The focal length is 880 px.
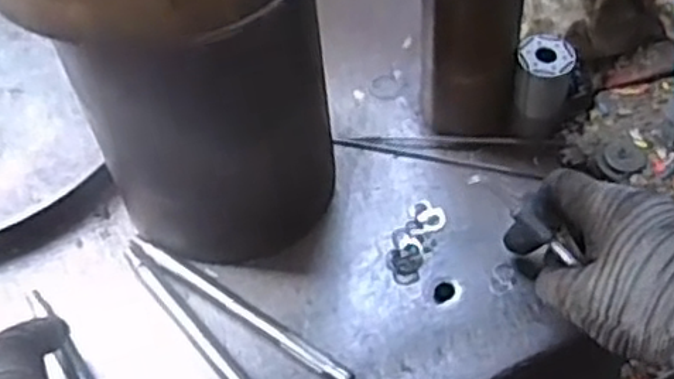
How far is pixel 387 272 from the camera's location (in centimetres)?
54.6

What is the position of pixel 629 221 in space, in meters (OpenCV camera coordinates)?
(0.151, 0.016, 0.436)

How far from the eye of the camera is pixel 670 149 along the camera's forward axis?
688 millimetres

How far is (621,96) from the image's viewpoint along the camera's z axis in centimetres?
74.7

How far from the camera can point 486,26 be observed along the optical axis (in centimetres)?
53.4

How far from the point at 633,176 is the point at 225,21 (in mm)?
396

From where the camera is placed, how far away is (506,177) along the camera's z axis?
58.3 cm

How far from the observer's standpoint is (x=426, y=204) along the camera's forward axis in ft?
1.878

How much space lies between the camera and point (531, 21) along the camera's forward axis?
0.744 metres

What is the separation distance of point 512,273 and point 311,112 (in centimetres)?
15.6

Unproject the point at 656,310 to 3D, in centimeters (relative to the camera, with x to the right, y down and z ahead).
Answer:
(15.9, 6.0, 41.8)

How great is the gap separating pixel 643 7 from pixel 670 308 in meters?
0.461

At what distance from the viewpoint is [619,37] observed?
76.4cm

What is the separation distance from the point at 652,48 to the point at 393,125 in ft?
1.014

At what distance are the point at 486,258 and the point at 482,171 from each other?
0.068 meters

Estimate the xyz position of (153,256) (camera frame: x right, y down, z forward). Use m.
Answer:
(-0.106, 0.040, 0.557)

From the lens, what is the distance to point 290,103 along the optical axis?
0.504 meters
